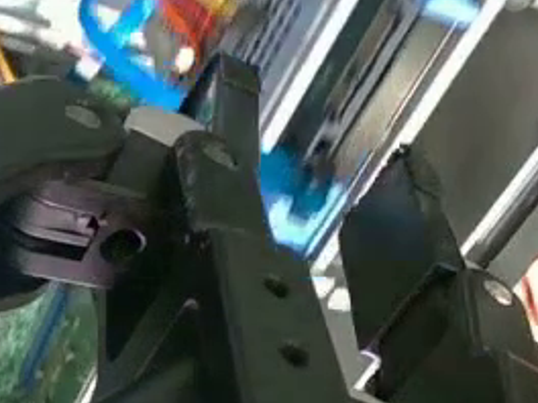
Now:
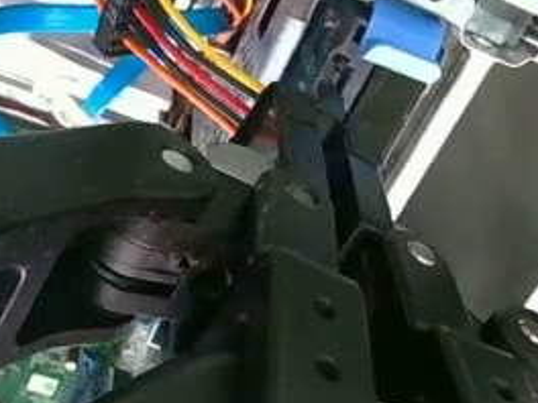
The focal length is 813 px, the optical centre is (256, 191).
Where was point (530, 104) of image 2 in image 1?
hidden
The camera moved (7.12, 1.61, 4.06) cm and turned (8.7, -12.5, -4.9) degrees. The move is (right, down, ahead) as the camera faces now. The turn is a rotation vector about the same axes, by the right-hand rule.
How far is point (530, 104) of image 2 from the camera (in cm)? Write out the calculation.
Match in image 1: hidden, so can't triangulate
Estimated depth ≈ 25.4 cm
